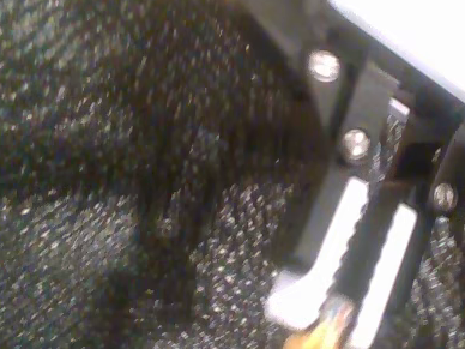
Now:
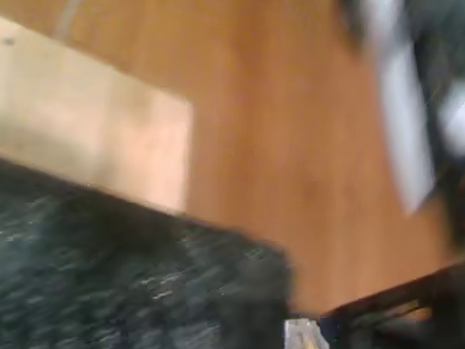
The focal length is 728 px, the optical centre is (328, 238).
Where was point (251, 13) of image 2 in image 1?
out of view
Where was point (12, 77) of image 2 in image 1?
out of view
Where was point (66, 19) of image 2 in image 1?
out of view
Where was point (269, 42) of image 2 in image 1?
out of view
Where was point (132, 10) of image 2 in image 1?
out of view
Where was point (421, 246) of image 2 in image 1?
out of view
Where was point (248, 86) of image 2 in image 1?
out of view
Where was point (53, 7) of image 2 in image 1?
out of view
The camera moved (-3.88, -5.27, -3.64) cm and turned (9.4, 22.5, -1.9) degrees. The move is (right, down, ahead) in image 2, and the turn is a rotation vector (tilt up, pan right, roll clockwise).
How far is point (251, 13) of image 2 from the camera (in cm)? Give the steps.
Same point in image 1: out of view, so can't triangulate
Depth ≈ 216.7 cm
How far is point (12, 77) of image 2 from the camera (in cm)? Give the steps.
Same point in image 1: out of view, so can't triangulate
Depth ≈ 64.3 cm
